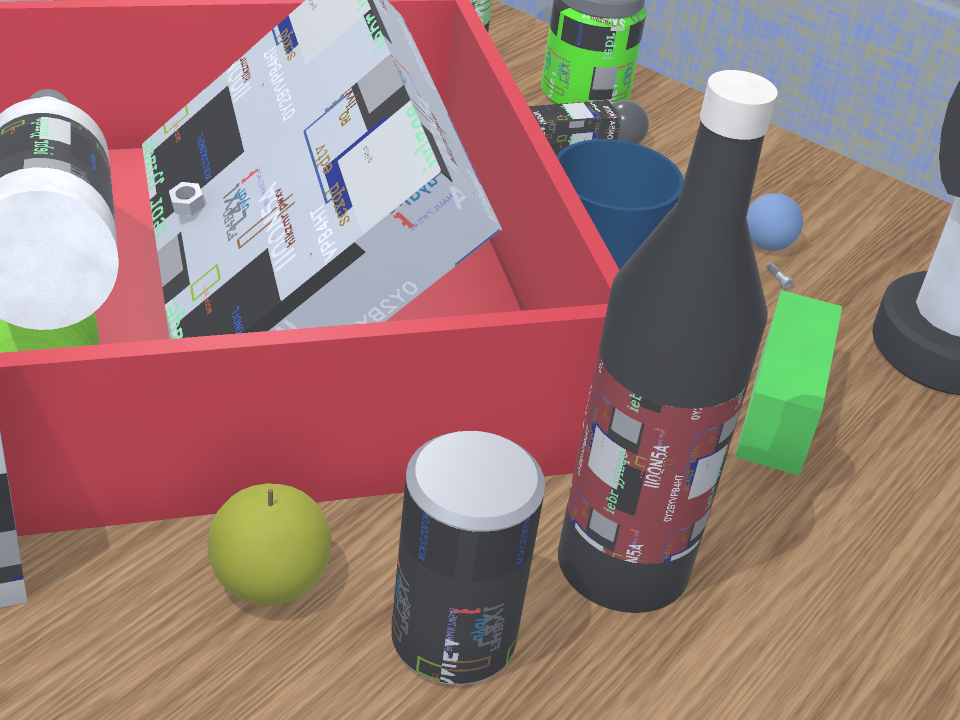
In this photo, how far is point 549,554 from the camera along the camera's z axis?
0.78m

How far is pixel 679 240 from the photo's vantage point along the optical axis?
625 millimetres

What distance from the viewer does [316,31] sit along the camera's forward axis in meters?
0.91

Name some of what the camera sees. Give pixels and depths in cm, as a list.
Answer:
- bottle (672,370): 64.3 cm
- block (790,383): 83.4 cm

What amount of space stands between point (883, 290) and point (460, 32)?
36.8cm

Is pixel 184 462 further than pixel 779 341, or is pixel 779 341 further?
pixel 779 341

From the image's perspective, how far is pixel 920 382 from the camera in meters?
0.93

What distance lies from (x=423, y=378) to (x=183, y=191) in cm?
23.5

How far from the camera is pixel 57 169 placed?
72.7 cm

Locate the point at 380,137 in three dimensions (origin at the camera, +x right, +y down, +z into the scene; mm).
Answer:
(-57, -128, 794)

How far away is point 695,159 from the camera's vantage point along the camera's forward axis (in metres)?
0.61

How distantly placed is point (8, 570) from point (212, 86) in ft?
1.32

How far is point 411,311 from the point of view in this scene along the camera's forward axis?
3.060 feet

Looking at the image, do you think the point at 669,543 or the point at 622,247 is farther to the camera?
the point at 622,247

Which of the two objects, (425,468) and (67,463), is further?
(67,463)

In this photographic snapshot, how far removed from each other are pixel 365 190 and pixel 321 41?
6.74 inches

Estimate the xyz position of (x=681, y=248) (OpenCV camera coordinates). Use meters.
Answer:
(0.091, -0.051, 0.625)

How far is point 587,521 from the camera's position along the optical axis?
0.73m
